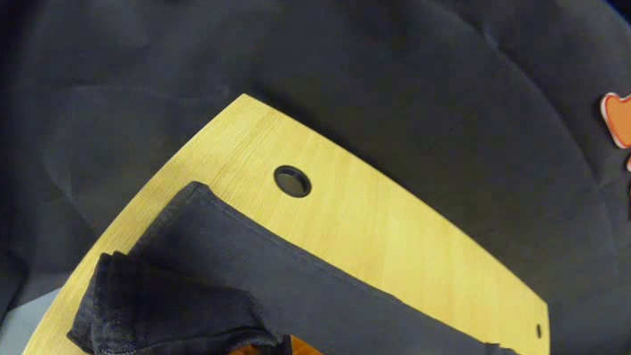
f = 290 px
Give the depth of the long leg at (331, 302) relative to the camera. 28.7 cm
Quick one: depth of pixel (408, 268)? 40.8 cm
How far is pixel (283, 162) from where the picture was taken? 41.9 cm
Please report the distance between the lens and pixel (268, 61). 41.2 cm
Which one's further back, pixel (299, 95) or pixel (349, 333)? Pixel (299, 95)
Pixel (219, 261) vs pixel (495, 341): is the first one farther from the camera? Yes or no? No
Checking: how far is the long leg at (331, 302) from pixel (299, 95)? 35.5 cm
